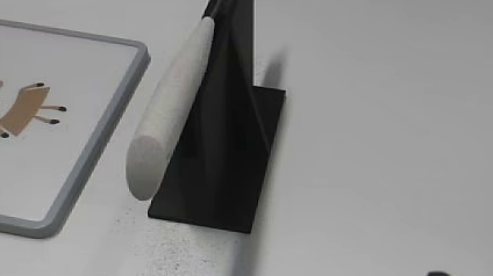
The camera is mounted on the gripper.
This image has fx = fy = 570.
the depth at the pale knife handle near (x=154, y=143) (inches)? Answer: Roughly 10.5 inches.
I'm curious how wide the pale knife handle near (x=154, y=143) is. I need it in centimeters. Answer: 2.0 centimeters
